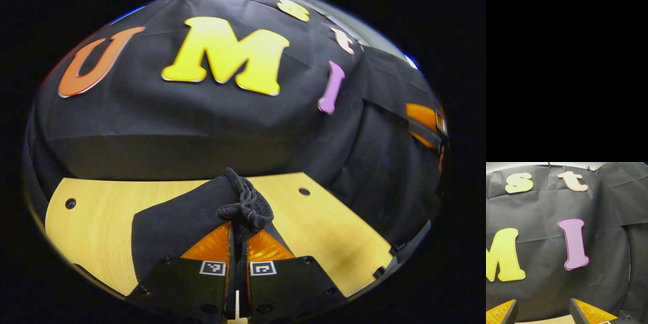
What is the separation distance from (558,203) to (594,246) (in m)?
0.377

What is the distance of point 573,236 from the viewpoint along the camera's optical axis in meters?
0.581

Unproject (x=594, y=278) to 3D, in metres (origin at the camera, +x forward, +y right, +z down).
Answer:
(0.637, 0.193, 0.257)

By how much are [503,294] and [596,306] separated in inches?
24.66

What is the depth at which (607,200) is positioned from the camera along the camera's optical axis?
73.7cm

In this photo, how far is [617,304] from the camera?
24.99 inches

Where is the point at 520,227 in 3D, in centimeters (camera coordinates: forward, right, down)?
(51.3, -24.1, -10.2)

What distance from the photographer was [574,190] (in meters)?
0.693

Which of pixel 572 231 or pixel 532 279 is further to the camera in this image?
pixel 572 231

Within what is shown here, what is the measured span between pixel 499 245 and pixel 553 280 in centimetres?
35.7

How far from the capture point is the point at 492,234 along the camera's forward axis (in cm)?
44.8

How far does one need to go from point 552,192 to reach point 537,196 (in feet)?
0.386

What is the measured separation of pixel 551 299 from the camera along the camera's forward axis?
500 mm

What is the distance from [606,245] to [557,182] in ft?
2.087

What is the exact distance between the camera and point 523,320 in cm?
42.8

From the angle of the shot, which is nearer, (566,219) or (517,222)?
(517,222)

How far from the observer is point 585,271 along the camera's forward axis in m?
0.609

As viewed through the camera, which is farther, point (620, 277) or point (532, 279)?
point (620, 277)

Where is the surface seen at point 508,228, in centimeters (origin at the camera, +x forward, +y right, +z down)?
(48.6, -30.4, -9.8)

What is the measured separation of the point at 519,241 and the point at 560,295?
412mm

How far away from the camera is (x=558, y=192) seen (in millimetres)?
662
